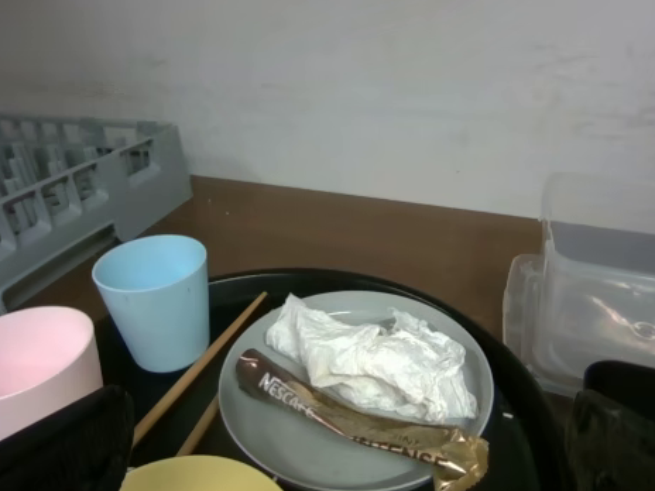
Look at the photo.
In this image, point (448,182) is behind point (323,462) by roughly 12.7 in.
The camera is separated from point (542,408) by 11.2 in.
Relative to the camera, point (631,364) sits at a depth of 11.2 in.
Point (561,325) is at a depth of 12.1 in.
Point (631,364) lies at a distance from point (539,196) of about 12.6 in.
From the lens, point (539,196) is about 22.2 in away.
The estimated depth of point (367,418) from the camera is 10.9 in.
